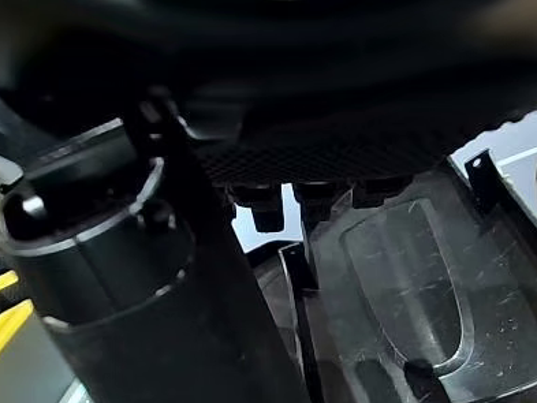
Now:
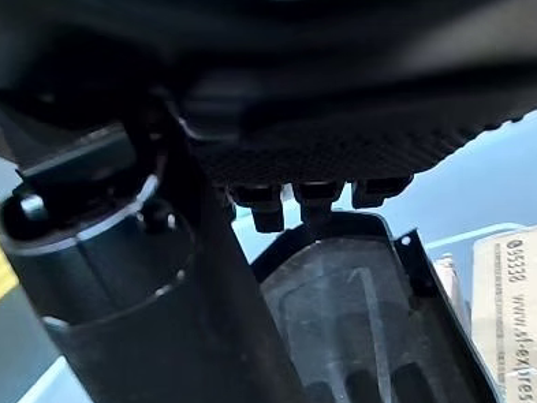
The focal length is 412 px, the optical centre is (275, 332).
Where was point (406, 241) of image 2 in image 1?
[477, 163]
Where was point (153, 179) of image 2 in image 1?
on the gripper
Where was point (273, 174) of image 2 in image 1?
on the gripper
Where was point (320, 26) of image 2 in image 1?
on the gripper
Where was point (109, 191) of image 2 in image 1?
on the gripper
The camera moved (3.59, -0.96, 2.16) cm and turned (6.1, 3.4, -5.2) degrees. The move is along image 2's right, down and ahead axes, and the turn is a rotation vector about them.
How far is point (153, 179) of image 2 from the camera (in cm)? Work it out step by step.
Match in image 1: it moves with the camera, so can't triangulate
Depth by eye ≈ 5.3 cm
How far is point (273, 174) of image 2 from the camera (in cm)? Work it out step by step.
Match in image 1: it moves with the camera, so can't triangulate
Depth by eye ≈ 7.2 cm
